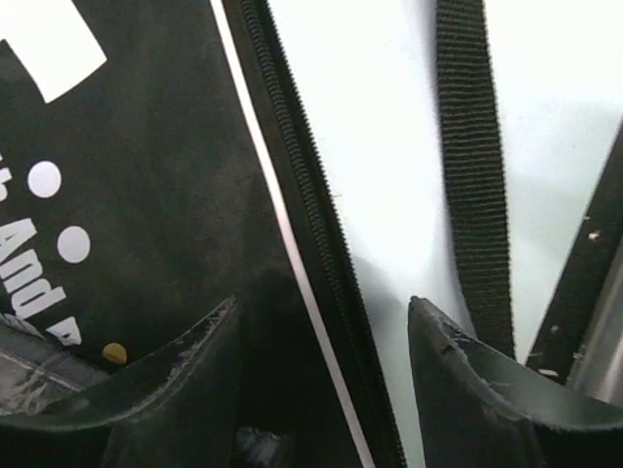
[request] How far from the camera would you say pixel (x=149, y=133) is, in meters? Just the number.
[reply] 0.169
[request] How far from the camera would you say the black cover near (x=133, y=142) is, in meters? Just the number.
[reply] 0.170
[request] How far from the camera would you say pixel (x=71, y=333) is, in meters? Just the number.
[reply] 0.167
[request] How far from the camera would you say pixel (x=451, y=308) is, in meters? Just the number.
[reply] 0.157
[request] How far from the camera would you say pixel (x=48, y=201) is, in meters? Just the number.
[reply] 0.173
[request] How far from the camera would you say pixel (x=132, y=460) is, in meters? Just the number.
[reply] 0.063
